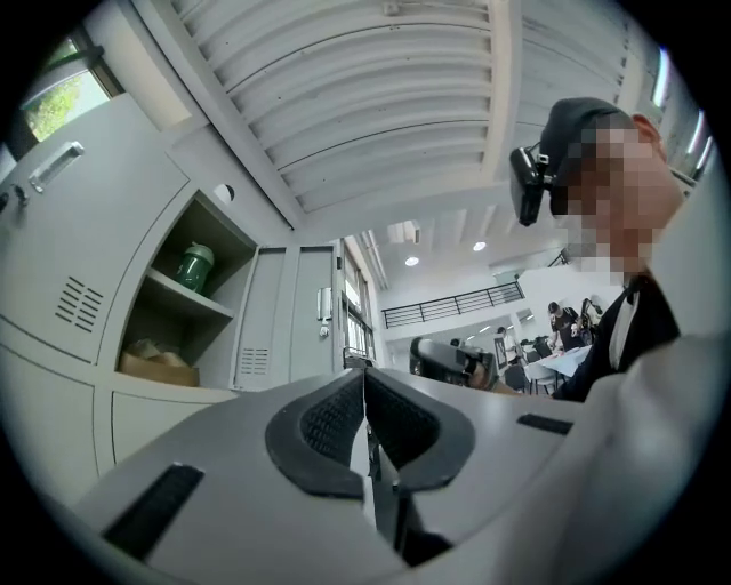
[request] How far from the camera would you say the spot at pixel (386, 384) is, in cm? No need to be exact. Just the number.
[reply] 8
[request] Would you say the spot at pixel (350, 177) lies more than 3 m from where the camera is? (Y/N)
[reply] N
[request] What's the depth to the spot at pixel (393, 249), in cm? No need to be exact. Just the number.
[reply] 585
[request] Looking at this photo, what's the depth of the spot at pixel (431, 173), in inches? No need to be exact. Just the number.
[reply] 53
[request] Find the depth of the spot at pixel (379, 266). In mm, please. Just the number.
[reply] 6238
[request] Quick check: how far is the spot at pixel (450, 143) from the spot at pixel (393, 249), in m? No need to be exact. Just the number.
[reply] 4.77
